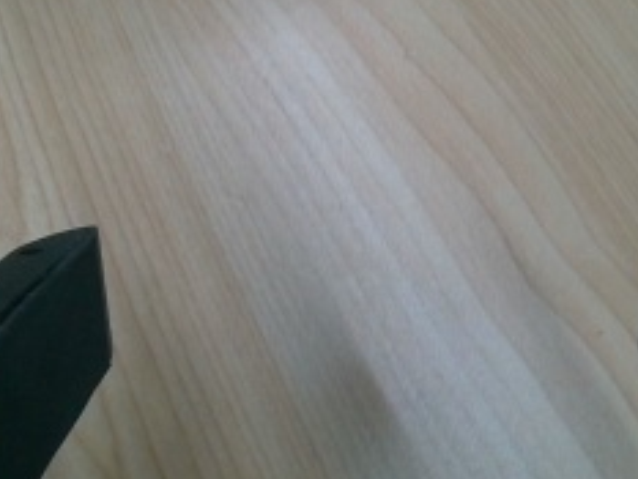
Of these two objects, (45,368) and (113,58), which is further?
(113,58)

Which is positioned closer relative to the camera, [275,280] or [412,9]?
[275,280]

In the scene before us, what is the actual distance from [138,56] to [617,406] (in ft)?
0.496

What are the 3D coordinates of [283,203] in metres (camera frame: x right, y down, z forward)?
(-0.009, -0.009, 0.145)

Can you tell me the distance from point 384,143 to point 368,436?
0.241 feet

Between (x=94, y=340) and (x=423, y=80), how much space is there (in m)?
0.120

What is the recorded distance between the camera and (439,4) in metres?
0.179

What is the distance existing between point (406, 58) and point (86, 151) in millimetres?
91

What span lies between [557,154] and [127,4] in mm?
127

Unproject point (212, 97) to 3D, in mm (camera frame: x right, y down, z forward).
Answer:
(-27, -36, 148)

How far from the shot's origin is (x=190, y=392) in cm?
12.6

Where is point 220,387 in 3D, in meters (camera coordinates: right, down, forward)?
(-0.021, 0.031, 0.129)

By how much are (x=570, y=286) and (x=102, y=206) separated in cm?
12.2

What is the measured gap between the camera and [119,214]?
0.133m

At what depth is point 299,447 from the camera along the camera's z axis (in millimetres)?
130

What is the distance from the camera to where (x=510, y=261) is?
0.159 metres

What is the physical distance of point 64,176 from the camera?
13.2 centimetres

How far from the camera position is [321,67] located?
16.0 centimetres

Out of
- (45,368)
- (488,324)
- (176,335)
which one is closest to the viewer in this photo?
(45,368)

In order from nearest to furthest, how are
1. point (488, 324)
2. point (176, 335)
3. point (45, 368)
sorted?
point (45, 368)
point (176, 335)
point (488, 324)

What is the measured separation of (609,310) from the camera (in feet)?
0.536

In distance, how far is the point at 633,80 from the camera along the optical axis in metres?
0.193

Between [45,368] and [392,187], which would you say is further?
[392,187]
